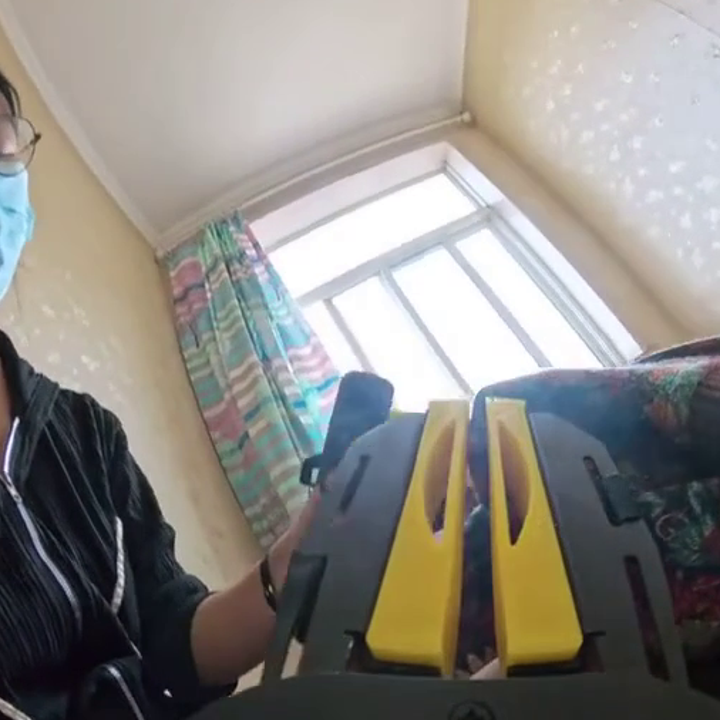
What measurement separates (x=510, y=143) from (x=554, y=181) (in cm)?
46.2

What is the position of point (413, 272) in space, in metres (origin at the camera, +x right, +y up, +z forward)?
(0.327, 0.565, 2.547)

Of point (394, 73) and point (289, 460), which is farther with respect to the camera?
point (394, 73)

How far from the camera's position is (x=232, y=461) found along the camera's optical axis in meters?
1.984

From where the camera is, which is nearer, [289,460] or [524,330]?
[289,460]

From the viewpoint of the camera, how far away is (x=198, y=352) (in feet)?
7.584

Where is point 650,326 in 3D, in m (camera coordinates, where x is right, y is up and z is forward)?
(1.592, 0.234, 1.823)

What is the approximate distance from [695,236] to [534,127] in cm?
123.2

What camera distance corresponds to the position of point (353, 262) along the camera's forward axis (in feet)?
8.779

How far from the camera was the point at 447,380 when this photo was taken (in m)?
2.189

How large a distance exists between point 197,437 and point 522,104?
270.4 centimetres

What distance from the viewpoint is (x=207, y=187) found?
2.693 metres

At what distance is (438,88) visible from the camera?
2.571 metres

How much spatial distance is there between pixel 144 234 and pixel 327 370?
1892 mm

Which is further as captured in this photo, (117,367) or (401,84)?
(401,84)

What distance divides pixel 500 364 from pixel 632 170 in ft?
4.318

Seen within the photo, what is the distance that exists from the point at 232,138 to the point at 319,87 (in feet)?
2.084

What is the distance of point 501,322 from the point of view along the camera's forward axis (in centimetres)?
228.2

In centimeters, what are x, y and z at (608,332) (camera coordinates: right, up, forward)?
(141.5, 19.6, 200.5)

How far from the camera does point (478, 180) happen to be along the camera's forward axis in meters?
2.556

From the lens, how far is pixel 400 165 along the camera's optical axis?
2.744 metres
